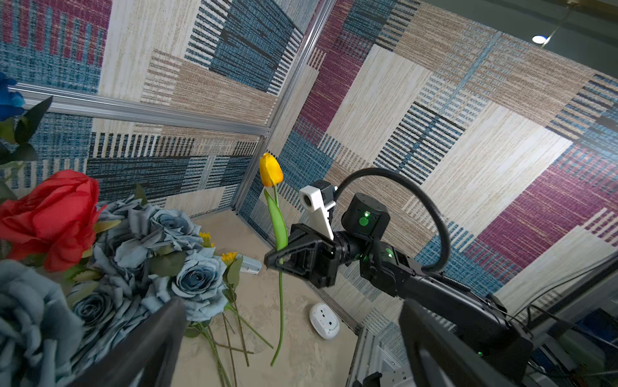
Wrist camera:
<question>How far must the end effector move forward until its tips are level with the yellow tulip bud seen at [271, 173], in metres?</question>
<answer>Around 0.213 m</answer>
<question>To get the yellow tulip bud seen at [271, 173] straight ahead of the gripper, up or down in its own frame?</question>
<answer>Down</answer>
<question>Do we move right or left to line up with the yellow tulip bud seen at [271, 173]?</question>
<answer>Left</answer>
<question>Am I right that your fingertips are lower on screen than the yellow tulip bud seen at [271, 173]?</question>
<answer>Yes</answer>
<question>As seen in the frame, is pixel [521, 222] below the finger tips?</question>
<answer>No</answer>
